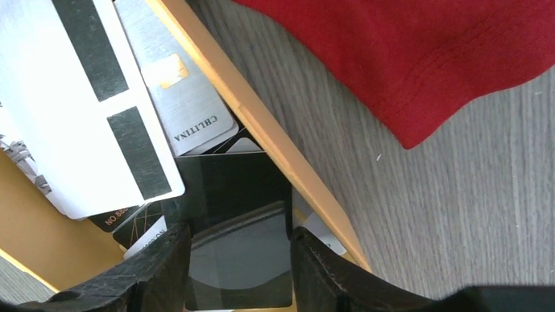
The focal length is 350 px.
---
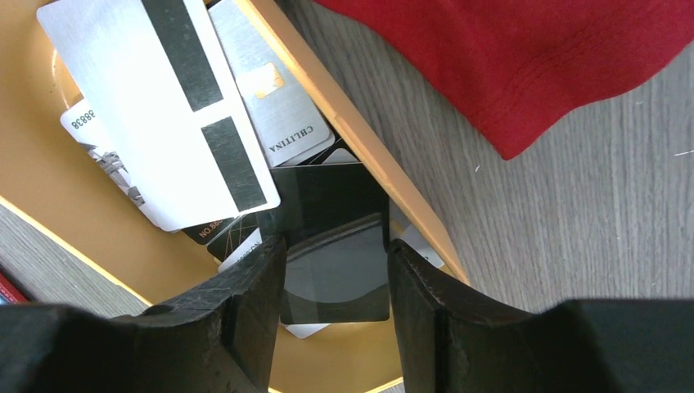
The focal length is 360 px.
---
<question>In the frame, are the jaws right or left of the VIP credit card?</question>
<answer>Right.</answer>
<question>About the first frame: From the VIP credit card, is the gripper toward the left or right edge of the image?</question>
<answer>Right.</answer>
